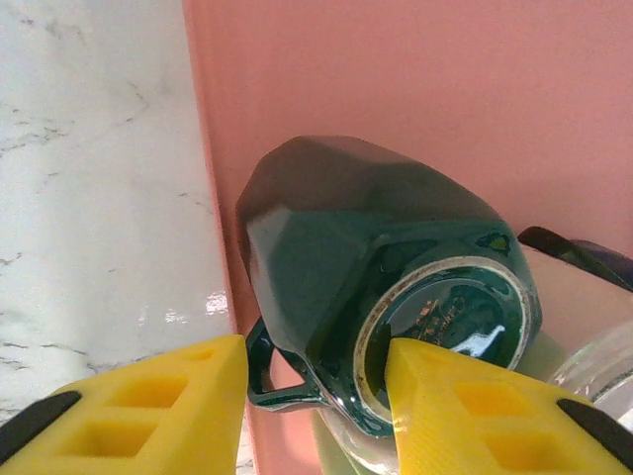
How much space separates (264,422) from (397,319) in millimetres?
165

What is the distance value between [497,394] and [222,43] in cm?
15.7

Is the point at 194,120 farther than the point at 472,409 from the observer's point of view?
Yes

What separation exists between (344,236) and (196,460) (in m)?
0.052

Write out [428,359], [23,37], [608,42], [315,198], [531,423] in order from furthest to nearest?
[608,42] → [23,37] → [315,198] → [428,359] → [531,423]

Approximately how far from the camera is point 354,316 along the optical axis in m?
0.084

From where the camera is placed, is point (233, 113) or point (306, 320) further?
point (233, 113)

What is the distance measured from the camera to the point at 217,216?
18.1 centimetres

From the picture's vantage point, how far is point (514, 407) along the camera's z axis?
0.065m

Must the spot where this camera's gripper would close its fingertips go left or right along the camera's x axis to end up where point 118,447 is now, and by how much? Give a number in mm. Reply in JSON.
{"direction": "left", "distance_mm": 32}

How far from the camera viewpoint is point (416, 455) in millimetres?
71

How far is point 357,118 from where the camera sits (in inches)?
7.15

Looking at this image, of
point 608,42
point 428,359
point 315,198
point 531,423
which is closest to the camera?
point 531,423

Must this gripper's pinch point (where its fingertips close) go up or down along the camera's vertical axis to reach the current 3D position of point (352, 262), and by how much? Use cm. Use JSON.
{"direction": "up", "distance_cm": 2.4}

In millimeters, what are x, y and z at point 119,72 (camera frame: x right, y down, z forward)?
(-80, -66, 156)

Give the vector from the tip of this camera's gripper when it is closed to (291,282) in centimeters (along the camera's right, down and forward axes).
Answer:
(-0.7, -1.8, 0.3)

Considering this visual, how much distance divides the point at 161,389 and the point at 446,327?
0.064 meters

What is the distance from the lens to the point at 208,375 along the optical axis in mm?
70

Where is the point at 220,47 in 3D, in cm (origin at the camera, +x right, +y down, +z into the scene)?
(-3.9, -7.8, 15.8)

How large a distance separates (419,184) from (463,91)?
0.119 metres

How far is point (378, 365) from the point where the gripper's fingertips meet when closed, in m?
0.015

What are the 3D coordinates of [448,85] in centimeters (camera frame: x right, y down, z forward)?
(6.5, -7.3, 18.7)

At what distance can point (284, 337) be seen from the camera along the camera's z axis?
9.6 cm

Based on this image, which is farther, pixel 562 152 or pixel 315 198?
pixel 562 152

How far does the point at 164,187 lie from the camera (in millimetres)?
174

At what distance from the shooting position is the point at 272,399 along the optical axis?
120 mm

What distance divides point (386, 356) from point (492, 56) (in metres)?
0.167
